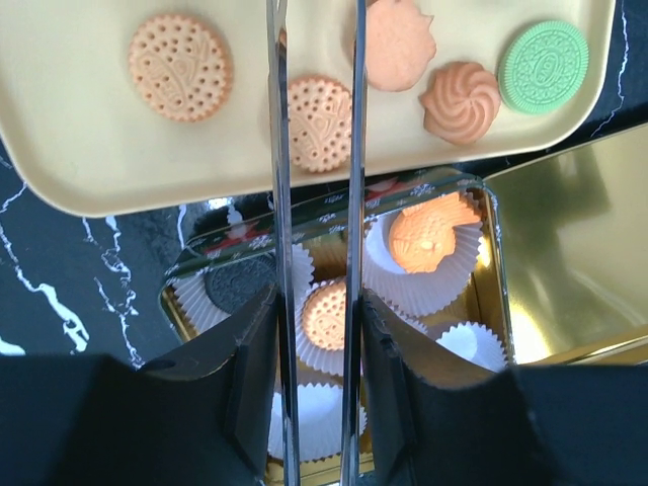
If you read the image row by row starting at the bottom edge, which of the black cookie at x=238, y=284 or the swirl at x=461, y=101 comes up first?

the black cookie

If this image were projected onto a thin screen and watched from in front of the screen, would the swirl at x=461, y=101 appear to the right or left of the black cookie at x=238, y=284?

right

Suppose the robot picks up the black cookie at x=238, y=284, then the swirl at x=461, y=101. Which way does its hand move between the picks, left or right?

right

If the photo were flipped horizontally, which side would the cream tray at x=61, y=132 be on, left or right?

right

